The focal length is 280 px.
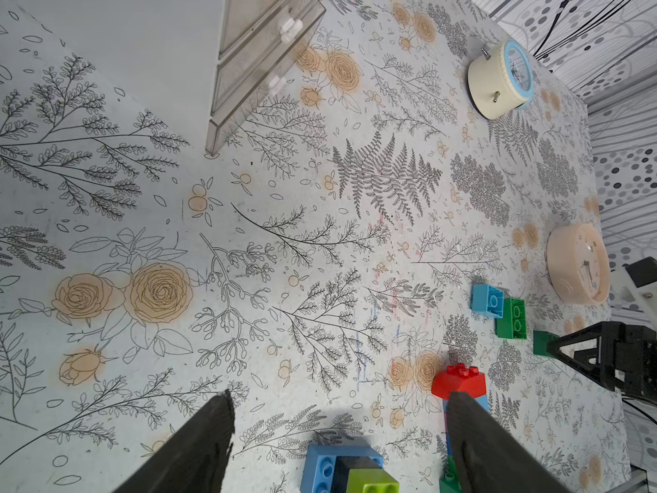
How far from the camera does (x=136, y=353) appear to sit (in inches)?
7.25

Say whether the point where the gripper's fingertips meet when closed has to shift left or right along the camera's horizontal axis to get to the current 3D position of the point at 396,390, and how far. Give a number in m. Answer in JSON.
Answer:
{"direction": "right", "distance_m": 0.066}

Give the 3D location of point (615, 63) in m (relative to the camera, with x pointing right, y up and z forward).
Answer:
(0.607, 0.364, 0.573)

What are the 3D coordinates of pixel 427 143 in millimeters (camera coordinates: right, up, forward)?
(125, 121, 347)

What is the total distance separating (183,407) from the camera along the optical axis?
0.19m

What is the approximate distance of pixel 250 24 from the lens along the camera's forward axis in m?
0.14

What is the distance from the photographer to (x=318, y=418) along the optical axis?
234 millimetres

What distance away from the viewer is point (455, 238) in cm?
34.7

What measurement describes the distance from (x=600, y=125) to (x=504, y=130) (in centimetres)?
45.4

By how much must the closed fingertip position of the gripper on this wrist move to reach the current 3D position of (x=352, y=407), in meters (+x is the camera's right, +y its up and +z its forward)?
(0.019, -0.085, 0.154)

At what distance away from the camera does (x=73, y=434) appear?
0.542ft

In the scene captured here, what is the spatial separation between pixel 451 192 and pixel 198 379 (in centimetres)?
33.3

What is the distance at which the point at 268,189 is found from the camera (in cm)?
24.2

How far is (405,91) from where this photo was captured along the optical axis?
34.1 centimetres

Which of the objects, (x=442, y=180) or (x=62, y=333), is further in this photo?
(x=442, y=180)

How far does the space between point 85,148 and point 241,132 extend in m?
0.10

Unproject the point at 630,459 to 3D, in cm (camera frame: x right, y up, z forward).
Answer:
(59.6, -39.3, 52.7)

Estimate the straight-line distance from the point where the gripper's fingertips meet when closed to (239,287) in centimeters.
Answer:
14.5

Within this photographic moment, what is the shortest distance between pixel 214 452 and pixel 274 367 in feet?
0.48

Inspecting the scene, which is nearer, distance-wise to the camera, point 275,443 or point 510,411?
point 275,443

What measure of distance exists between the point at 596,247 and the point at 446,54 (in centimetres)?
39.2

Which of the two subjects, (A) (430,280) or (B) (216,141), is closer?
(B) (216,141)

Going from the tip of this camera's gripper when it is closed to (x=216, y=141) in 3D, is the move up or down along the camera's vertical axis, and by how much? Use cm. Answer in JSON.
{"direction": "up", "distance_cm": 12.2}

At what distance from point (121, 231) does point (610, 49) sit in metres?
0.87

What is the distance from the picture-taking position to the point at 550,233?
462mm

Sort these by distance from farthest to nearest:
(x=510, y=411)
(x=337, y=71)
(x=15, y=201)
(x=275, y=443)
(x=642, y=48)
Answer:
(x=642, y=48) → (x=510, y=411) → (x=337, y=71) → (x=275, y=443) → (x=15, y=201)

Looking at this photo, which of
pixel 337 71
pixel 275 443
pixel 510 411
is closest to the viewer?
pixel 275 443
